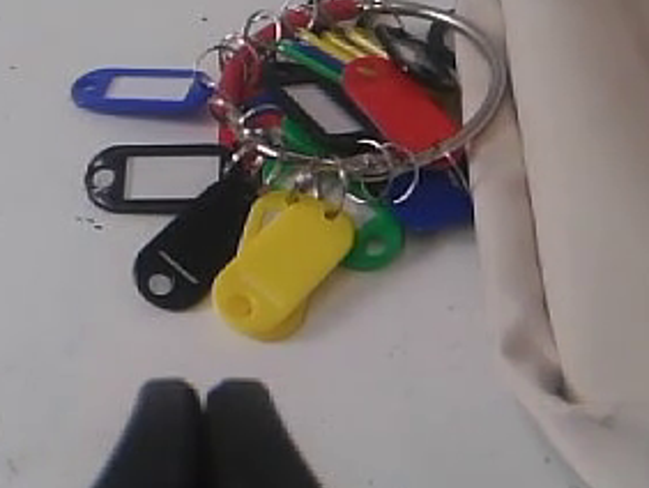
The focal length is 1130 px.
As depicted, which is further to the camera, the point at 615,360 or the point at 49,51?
the point at 49,51

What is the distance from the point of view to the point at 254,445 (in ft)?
0.332

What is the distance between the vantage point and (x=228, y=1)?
1.296 ft

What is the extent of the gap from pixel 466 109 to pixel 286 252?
0.074 metres

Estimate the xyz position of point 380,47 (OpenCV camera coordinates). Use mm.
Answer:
(18, -62, 357)

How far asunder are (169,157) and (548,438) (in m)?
0.137

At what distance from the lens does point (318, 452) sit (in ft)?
0.881

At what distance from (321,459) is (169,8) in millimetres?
188

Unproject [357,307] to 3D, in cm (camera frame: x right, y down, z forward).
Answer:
(0.8, 1.6, 30.0)

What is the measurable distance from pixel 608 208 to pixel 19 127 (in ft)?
0.572

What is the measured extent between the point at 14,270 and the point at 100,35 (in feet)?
0.361

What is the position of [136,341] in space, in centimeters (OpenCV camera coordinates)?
(-4.8, 2.5, 28.7)

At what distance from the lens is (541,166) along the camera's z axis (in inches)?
11.83

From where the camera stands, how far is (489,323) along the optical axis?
0.980ft

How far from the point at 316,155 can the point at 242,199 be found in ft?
0.079

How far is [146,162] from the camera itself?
0.332m

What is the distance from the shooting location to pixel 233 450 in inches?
3.92

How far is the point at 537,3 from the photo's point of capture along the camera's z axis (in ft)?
1.109

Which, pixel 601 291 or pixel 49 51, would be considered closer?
pixel 601 291

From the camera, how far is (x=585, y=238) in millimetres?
279
